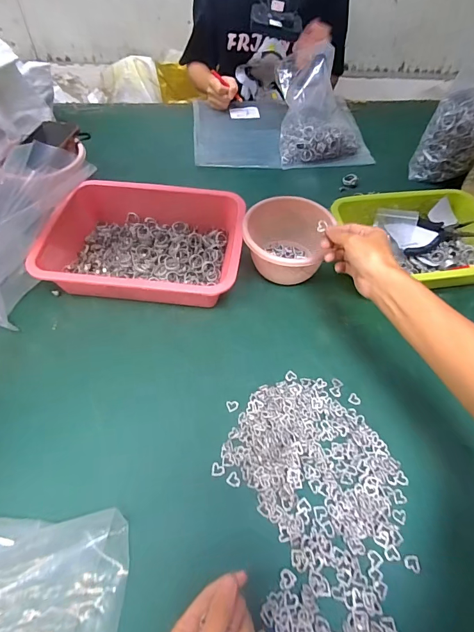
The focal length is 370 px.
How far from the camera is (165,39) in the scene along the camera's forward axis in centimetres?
158.4

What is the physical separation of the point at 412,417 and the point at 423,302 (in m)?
0.193

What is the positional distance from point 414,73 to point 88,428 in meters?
2.208

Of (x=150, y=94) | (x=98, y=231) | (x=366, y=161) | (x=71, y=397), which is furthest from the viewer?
(x=150, y=94)

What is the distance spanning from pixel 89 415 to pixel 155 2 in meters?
1.739

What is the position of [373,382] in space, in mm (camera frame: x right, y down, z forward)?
(192, 94, 518)

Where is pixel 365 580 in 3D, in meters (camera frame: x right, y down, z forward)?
(0.132, 0.272, 0.381)

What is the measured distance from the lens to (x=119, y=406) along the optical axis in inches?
19.31

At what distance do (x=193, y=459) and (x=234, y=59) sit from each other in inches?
40.18

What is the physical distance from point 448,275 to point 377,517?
38.0cm

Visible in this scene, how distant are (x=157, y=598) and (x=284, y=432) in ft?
0.719

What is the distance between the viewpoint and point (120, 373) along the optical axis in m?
0.521

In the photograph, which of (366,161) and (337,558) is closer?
(337,558)

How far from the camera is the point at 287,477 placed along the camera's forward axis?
43.0cm

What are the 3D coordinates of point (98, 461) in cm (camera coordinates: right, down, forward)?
(-16.8, 17.7, 45.1)

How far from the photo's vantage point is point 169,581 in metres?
0.395

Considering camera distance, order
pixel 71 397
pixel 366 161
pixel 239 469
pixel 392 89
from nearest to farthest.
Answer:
pixel 239 469, pixel 71 397, pixel 366 161, pixel 392 89

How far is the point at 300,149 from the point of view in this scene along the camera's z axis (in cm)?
81.3

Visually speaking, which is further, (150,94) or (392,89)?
(392,89)

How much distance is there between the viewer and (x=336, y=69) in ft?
3.496

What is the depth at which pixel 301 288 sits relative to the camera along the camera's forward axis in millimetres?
602

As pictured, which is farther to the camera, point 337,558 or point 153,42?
point 153,42

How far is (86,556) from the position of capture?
393 mm
